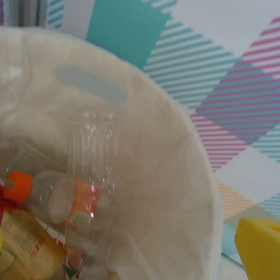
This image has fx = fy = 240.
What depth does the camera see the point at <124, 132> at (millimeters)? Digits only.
286

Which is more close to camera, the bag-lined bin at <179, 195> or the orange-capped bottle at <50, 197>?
bag-lined bin

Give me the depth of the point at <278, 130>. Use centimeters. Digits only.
30.0

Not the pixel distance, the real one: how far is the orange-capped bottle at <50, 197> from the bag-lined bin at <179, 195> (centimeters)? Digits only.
15.0

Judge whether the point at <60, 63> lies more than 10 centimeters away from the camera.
Yep

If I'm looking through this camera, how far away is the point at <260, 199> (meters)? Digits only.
0.383

